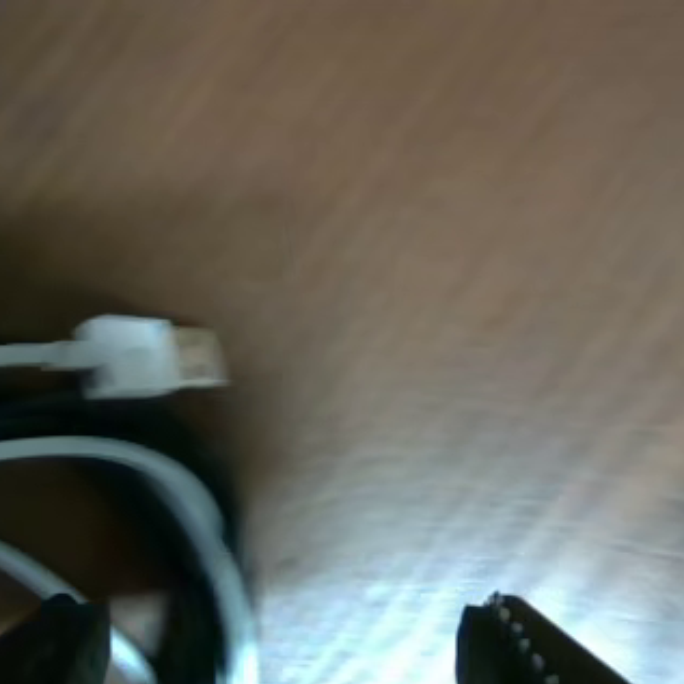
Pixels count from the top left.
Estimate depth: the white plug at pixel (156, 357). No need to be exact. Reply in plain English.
13 cm or so.

